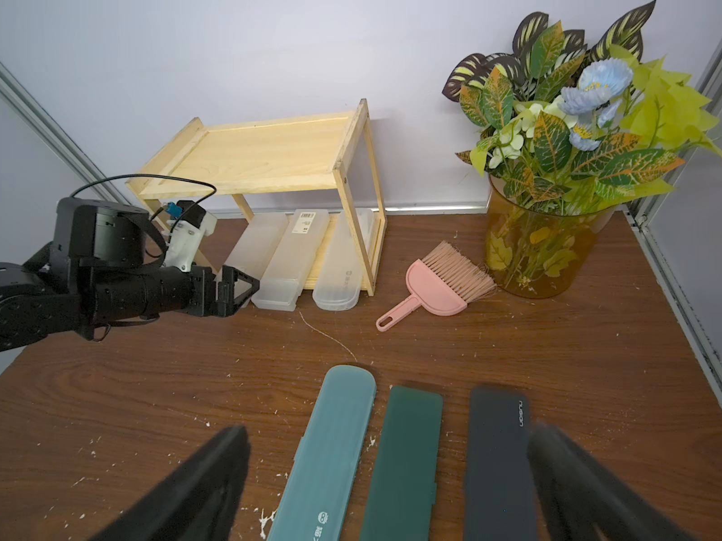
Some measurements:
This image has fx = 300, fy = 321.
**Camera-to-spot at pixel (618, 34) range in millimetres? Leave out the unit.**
335

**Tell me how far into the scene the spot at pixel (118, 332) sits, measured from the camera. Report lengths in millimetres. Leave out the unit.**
613

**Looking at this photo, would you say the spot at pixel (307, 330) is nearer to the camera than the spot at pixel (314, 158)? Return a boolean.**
False

